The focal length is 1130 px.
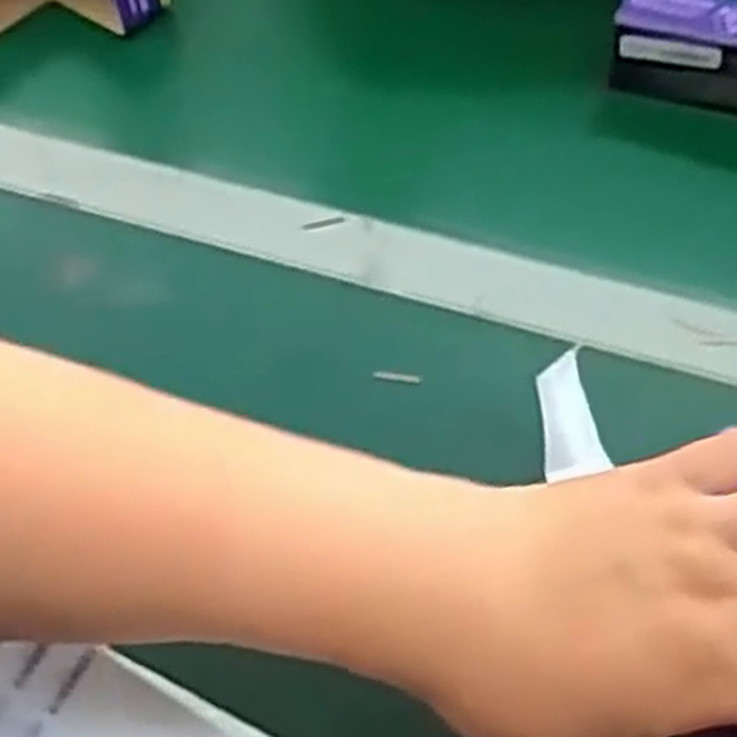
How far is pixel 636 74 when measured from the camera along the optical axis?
0.61 metres

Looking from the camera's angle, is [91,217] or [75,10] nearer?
[91,217]

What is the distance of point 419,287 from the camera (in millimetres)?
540

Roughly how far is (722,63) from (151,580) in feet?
1.41

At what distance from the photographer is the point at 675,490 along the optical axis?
31.8 cm

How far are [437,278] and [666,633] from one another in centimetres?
27.8

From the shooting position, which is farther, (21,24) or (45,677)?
(21,24)

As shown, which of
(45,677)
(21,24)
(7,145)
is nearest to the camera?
(45,677)

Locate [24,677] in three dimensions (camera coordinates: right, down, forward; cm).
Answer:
(-11.8, 10.6, 37.9)

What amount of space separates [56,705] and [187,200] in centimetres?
27.8

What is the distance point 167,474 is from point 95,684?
0.12 meters

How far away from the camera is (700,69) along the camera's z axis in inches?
23.35

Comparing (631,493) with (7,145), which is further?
(7,145)

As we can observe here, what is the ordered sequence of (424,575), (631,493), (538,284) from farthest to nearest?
(538,284)
(631,493)
(424,575)

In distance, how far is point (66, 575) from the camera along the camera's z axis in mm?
292

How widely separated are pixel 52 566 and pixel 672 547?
16.7cm

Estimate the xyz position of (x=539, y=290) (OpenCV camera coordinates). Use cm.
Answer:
(8.1, -3.6, 53.6)

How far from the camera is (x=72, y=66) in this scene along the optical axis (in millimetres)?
656

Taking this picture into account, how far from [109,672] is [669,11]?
0.43 m

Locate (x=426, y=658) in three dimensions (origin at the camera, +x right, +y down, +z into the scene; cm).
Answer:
(1.5, 7.5, 28.4)

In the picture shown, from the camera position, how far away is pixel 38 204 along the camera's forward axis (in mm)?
576

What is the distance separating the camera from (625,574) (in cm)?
29.8

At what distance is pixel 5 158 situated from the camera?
594mm
